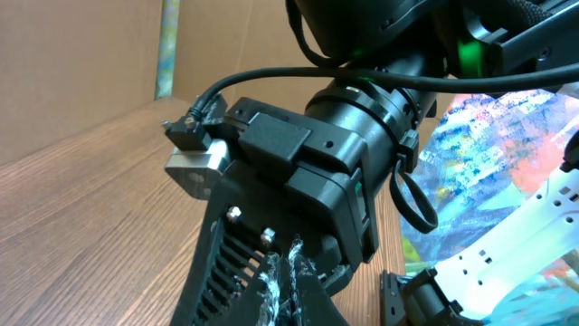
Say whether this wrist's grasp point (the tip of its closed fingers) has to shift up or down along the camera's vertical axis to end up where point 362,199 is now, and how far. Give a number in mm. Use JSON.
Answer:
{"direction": "up", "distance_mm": 20}

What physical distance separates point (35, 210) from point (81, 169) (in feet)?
0.404

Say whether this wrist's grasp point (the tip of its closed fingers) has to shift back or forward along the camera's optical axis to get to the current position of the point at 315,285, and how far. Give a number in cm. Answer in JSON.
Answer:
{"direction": "back", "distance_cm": 2.5}

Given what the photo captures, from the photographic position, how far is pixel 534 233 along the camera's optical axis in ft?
1.017

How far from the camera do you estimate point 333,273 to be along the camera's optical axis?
0.124 m

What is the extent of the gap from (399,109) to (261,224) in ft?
0.273

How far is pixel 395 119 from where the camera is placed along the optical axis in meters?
0.136

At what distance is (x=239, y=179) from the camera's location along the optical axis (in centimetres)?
13.4

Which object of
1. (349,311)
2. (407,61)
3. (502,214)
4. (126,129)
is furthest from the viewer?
(502,214)

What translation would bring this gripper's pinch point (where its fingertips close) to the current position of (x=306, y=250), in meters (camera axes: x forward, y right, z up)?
(0.013, 0.007, 0.002)

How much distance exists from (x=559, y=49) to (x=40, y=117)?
765 millimetres

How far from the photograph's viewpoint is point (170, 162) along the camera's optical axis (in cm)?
17.5

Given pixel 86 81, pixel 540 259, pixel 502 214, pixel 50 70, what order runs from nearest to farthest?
pixel 540 259 < pixel 50 70 < pixel 86 81 < pixel 502 214

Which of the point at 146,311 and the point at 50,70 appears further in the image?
the point at 50,70

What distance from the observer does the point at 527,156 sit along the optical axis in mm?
798

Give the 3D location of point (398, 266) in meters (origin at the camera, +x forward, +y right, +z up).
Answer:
(0.623, 0.230, -0.220)

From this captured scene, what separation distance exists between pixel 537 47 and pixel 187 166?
0.183 meters

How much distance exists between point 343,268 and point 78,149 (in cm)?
70.4

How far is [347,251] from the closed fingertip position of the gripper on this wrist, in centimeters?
3.2

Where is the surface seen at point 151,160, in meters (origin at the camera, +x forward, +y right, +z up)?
(0.676, -0.320, 0.006)

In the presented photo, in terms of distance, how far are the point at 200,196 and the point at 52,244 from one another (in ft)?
1.346

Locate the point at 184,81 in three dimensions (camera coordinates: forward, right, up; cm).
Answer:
(94.9, -34.4, 26.6)

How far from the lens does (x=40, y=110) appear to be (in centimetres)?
57.4

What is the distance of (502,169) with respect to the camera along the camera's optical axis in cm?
83.3

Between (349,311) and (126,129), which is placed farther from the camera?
(126,129)

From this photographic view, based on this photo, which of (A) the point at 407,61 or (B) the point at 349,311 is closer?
(A) the point at 407,61

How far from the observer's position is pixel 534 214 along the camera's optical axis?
31.4 centimetres
